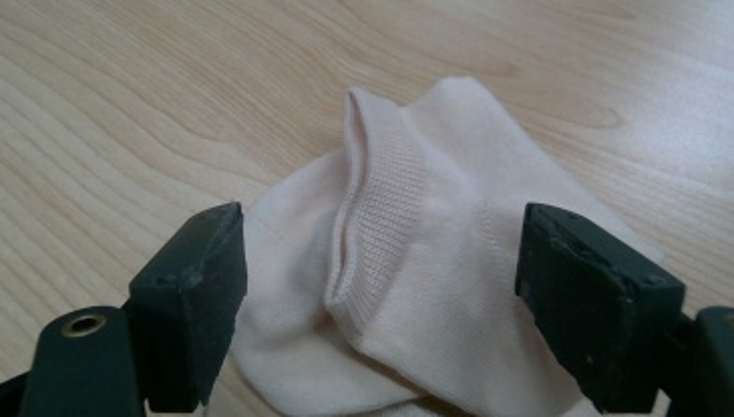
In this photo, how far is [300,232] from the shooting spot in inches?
4.32

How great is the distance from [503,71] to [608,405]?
0.430 ft

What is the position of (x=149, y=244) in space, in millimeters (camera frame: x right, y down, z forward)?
(-65, 11, 128)

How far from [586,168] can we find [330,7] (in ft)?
0.408

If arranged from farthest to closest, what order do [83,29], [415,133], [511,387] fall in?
[83,29]
[415,133]
[511,387]

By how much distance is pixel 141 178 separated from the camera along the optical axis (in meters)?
0.141

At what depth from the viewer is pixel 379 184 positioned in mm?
109

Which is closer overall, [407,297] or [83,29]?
[407,297]

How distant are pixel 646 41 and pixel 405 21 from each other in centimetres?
9.8

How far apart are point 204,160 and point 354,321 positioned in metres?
0.080

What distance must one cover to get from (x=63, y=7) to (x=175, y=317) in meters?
0.200

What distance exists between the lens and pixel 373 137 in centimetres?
10.7

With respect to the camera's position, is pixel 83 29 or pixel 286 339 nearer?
pixel 286 339

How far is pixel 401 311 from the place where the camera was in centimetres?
10.7

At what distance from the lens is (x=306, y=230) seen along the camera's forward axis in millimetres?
109

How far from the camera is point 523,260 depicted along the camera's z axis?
9.1cm

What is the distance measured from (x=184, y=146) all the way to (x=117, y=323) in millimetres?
99

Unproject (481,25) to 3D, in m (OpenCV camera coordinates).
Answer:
(0.048, -0.077, 0.186)

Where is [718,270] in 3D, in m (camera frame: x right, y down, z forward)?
(0.099, 0.018, 0.127)

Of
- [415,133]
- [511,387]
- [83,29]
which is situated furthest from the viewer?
[83,29]

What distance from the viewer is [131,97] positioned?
0.161 m

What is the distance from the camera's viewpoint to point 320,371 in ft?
0.359

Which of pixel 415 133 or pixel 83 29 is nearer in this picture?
pixel 415 133
